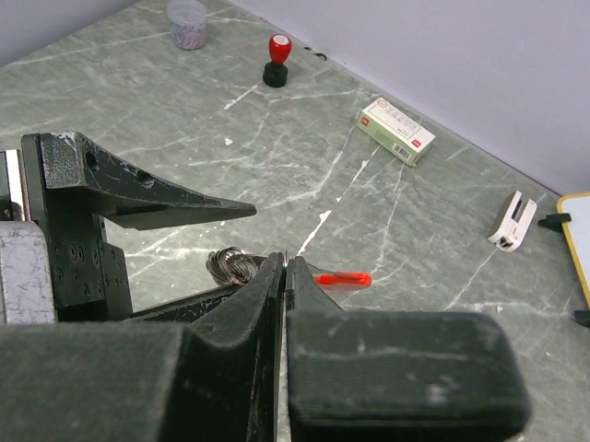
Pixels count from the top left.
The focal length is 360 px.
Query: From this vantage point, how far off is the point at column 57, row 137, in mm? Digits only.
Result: 125
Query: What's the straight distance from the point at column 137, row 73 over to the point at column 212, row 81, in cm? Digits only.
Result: 11.4
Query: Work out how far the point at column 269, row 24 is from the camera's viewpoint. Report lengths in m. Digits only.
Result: 0.694
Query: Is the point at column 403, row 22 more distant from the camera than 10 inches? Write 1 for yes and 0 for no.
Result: 1
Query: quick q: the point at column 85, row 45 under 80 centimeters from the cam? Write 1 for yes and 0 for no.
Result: 1
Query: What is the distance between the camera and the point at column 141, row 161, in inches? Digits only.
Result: 19.0
